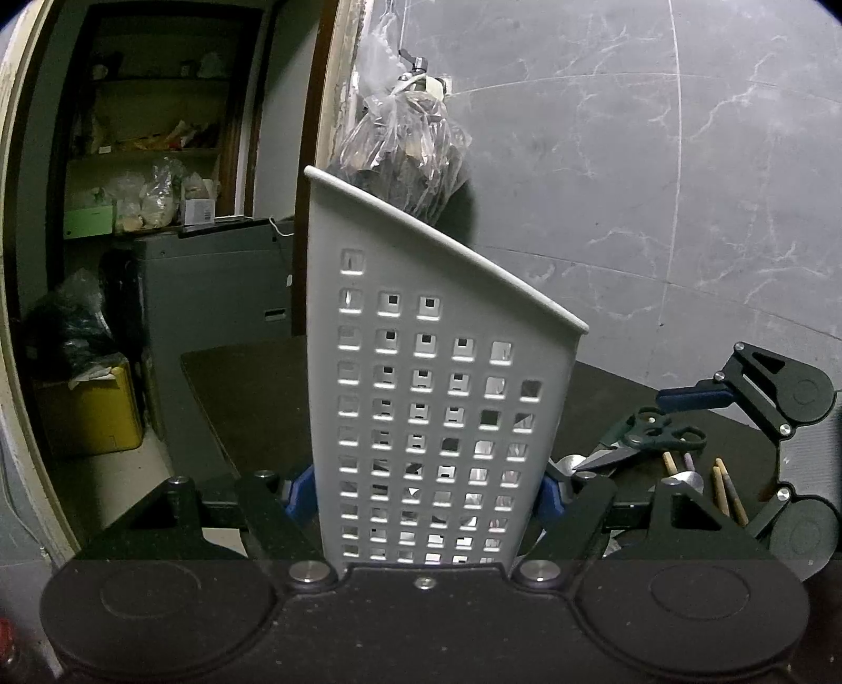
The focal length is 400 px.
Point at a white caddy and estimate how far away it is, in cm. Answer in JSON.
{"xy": [437, 399], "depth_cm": 10.4}
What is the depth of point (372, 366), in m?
0.10
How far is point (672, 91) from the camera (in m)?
0.35
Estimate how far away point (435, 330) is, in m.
0.10
